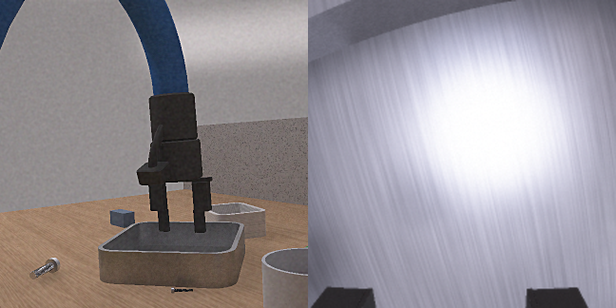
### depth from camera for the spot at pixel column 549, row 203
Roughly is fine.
The depth is 5 in.

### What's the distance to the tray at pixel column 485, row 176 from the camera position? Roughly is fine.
That's 5 in.

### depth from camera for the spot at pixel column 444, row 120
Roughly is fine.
Roughly 5 in from the viewpoint.

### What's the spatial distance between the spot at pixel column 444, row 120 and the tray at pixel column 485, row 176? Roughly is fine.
About 1 in apart.

